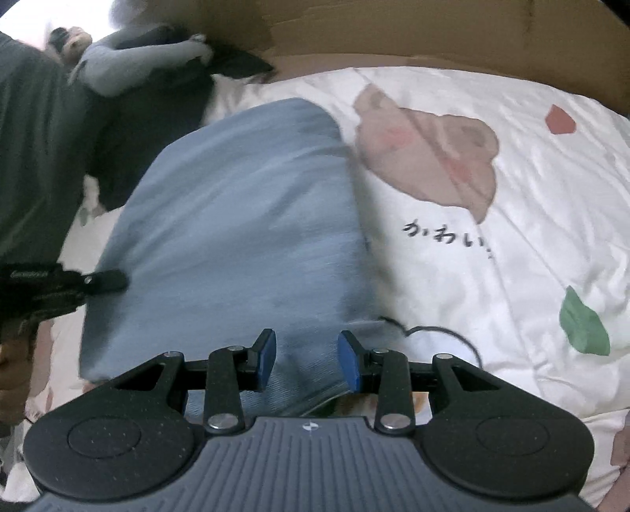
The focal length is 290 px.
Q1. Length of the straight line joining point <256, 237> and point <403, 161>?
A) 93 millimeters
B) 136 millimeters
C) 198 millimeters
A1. C

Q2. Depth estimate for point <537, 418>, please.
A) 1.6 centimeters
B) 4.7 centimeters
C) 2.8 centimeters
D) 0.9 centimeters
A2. B

